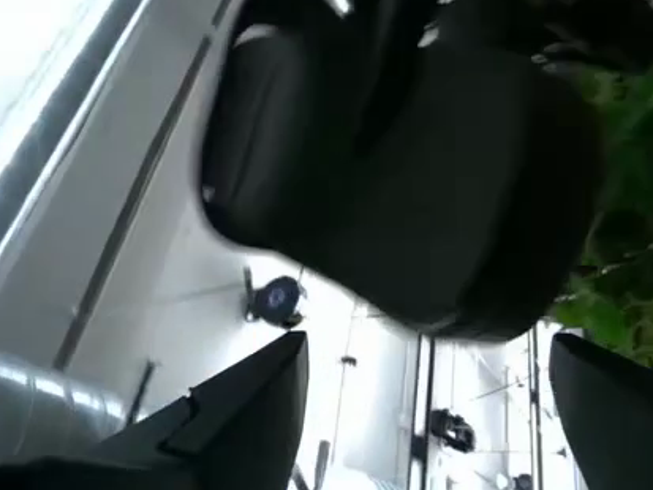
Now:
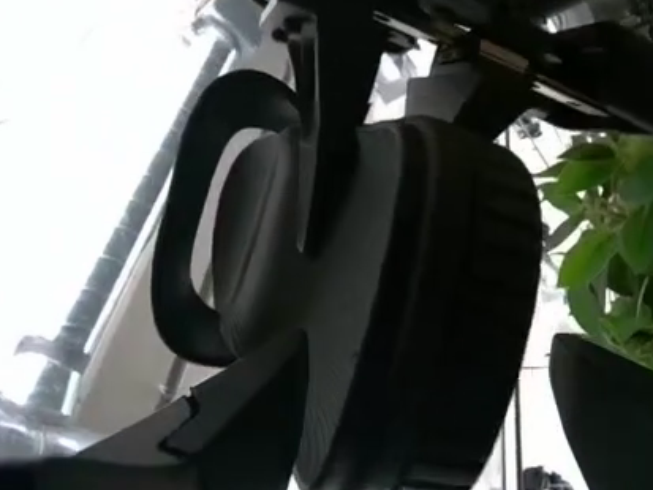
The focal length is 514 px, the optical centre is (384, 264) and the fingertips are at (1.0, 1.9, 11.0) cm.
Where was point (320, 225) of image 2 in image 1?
[379, 130]
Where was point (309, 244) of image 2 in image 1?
[360, 145]
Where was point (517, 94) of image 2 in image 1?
[535, 30]
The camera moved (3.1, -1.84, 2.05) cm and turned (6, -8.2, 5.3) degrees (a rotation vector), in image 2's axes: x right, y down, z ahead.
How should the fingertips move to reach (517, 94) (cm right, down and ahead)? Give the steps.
Match in image 1: (535, 30)
Lens distortion: small
Corrected for the turn = (535, 30) rotated by (-6, 8.2, -5.3) degrees = (590, 66)
Disparity in x = 590 - 517 = 73 px
Pixels from centre = 590 - 384 = 206 px
Depth = (focal length · move right - pixels from centre · move ahead) / disparity = (514 · 3.1 - 206 · 2.05) / 73 = (1593.4 - 422.3) / 73 = 1171.1 / 73 = 16.0 cm
Right of the camera = (x - centre x) · depth / focal length = (517 - 384) · 16.0 / 514 = 4.1 cm
Down from the camera = (y - centre y) · depth / focal length = (94 - 264) · 16.0 / 514 = -5.3 cm
From the fingertips = (right, down, depth) - fingertips = (4.1, -5.3, 16.0) - (1.0, 1.9, 11.0) = (3.1, -7.2, 5.0) cm
Between the fingers? no
